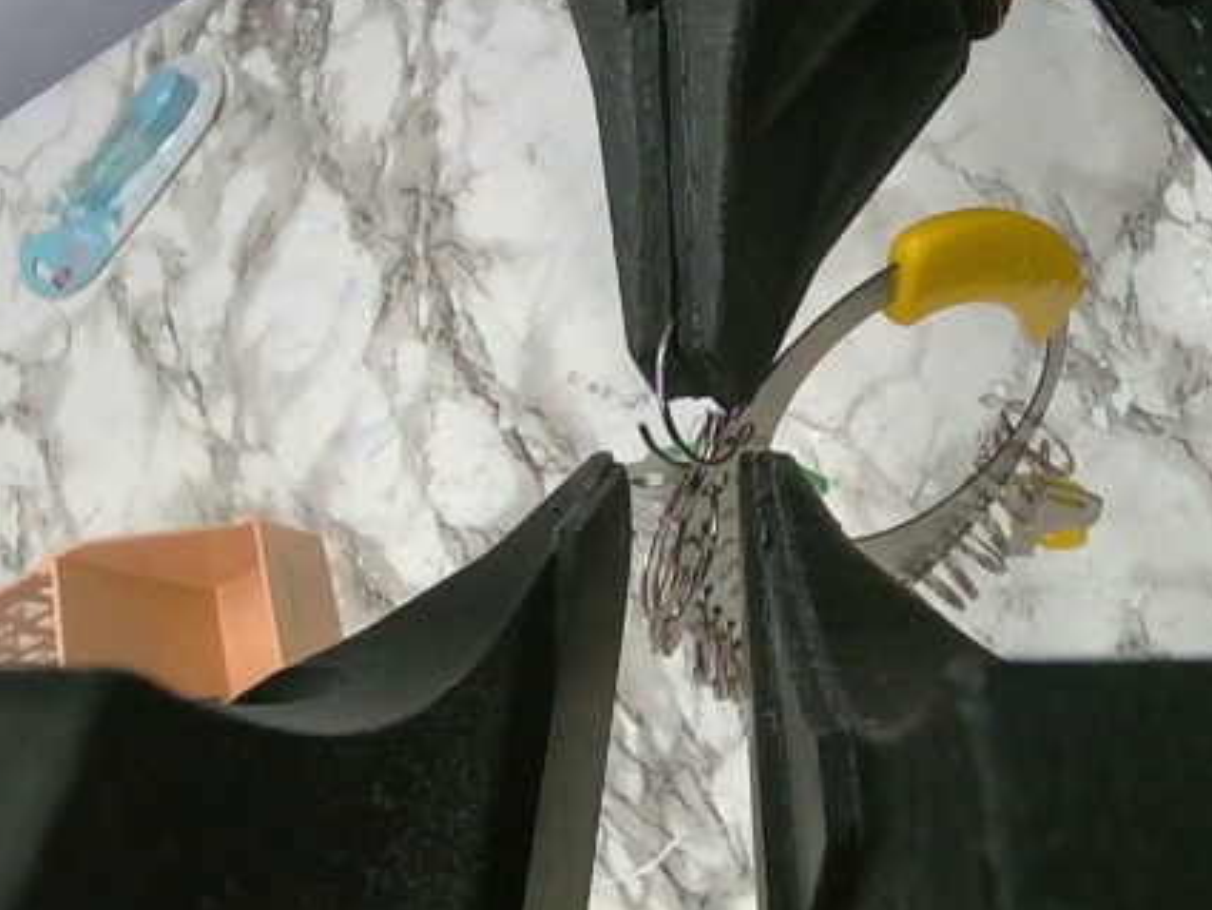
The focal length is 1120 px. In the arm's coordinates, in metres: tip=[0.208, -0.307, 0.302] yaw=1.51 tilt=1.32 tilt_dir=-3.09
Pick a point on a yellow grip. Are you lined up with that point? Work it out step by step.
Yellow grip: at (996, 255)
Spot straight below the gripper: (1020, 699)
Offset right in the image ≈ 0.038 m, ignoring height (the point only appears left of the landing spot because of the viewpoint)
Offset up in the image ≈ 0.044 m
Image right, in the arm's axes = (cos(yaw), sin(yaw)) = (cos(1.51), sin(1.51)) = (0.061, 0.998)
Image up, in the arm's axes = (-sin(yaw), cos(yaw)) = (-0.998, 0.061)
Move = offset right × image right + offset up × image up = 0.038 × (0.061, 0.998) + 0.044 × (-0.998, 0.061) = (-0.042, 0.041) m
Goal = tip + move = (0.208, -0.307) + (-0.042, 0.041) = (0.166, -0.266) m
Length of the move = √((-0.042)² + 0.041²) = 0.059 m
Lined up (within 0.02 m)? 0.059 ≥ 0.02, so no
